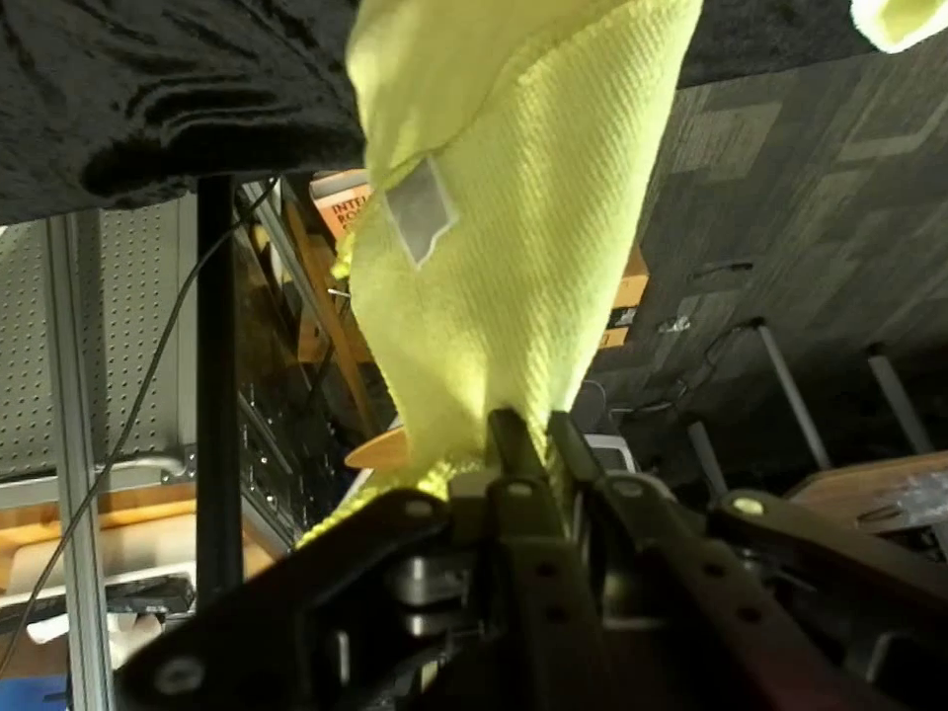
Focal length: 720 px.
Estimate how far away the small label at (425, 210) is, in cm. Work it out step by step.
Physical size ≈ 1.5 cm
Endpoints: (394, 222), (447, 202)
Apparent size = √((447 - 394)² + (222 - 202)²) = 57 px
Depth = focal length × physical size / apparent size = 720 × 1.5 / 57 = 18.9 cm
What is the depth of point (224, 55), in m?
0.518
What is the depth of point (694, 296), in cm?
273.8
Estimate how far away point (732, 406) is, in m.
3.684
